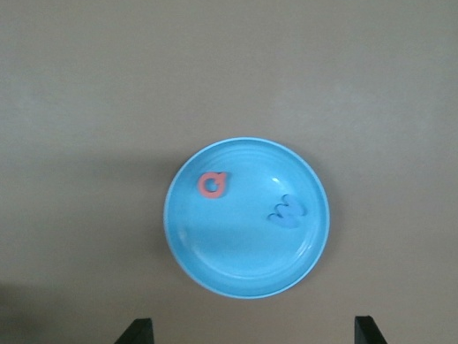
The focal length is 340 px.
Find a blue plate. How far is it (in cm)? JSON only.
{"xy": [246, 215], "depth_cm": 42.7}
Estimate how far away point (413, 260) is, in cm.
43.9
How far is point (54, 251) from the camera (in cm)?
44.1
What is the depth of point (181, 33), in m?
0.40
